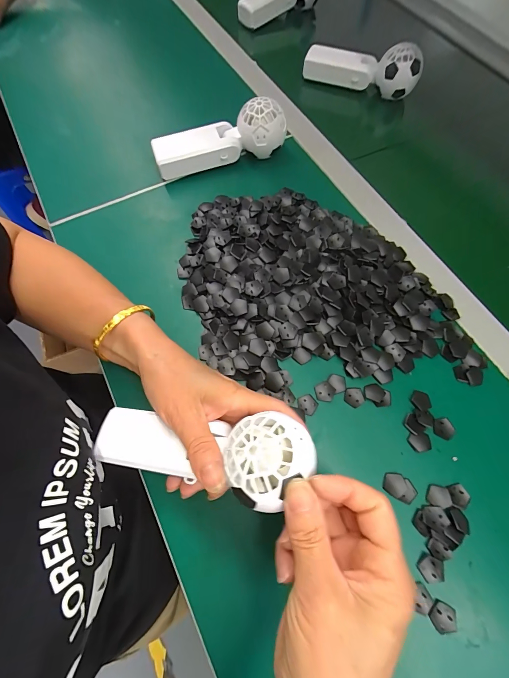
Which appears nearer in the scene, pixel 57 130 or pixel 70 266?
pixel 70 266

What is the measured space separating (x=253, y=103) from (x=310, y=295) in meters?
0.253

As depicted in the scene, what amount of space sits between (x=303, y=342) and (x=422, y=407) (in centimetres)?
12.7

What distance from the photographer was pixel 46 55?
49.7 cm

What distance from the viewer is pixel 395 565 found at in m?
0.147

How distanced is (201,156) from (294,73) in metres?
0.558

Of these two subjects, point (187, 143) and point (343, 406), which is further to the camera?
point (187, 143)

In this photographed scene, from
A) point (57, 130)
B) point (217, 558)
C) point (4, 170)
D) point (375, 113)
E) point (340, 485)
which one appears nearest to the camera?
point (340, 485)

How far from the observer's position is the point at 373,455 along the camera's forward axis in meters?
0.256

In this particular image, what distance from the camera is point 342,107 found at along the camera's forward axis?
0.508 metres

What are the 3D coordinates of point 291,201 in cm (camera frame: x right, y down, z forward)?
(4.5, -17.0, 35.3)

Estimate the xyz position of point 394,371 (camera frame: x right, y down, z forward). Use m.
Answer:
(0.138, 0.032, 0.281)

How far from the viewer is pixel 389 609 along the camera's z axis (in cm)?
13.7

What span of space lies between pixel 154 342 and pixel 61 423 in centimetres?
8.2

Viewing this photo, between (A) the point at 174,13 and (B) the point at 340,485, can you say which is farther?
(A) the point at 174,13

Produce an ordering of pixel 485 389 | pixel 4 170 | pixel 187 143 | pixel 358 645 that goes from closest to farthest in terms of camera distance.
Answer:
pixel 358 645 → pixel 485 389 → pixel 187 143 → pixel 4 170

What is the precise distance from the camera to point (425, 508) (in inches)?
9.40

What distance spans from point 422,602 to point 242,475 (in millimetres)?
184

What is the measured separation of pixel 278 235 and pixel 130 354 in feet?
0.703

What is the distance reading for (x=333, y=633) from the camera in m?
0.131

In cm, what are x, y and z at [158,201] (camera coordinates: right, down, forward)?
(-12.5, -17.8, 36.9)

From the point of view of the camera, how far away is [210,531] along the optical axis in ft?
0.807

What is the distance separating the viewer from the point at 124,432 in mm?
230
